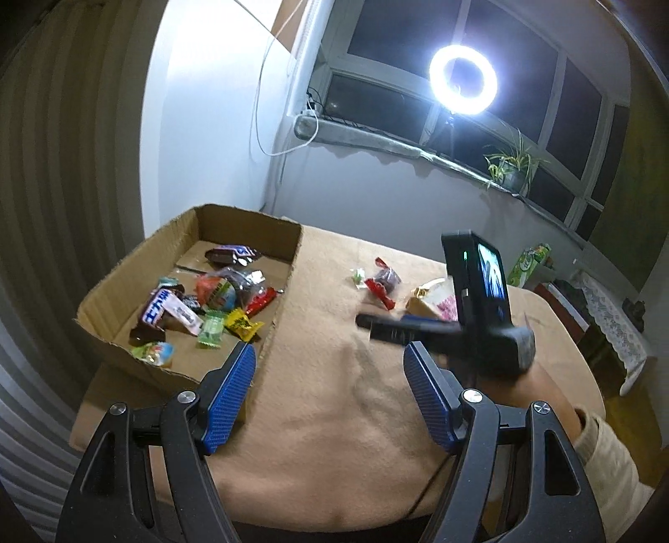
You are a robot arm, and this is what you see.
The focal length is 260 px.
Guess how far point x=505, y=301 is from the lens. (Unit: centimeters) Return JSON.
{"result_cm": 19.1}
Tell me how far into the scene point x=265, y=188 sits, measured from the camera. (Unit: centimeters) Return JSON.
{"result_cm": 81.3}
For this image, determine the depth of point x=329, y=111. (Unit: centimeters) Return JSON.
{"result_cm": 133.7}
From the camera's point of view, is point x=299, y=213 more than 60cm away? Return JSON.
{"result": true}
